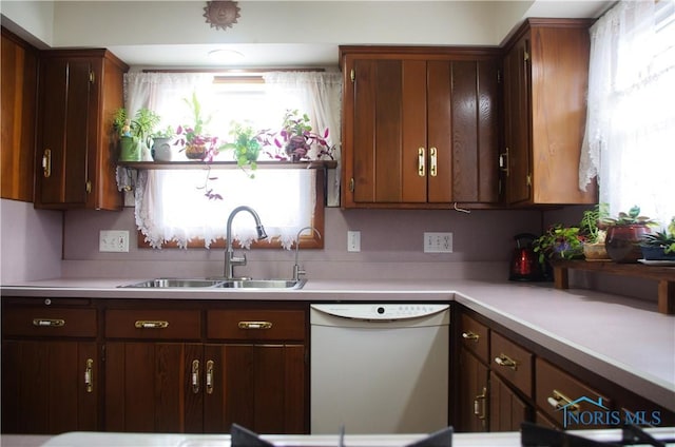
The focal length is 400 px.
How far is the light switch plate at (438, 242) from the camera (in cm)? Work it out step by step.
Edge pixels: (423, 242), (452, 242)
True size: about 18.3 cm
Apparent size = 452 - 423 = 29 px
Depth = focal length * true size / apparent size = 400 * 18.3 / 29 = 252.4 cm
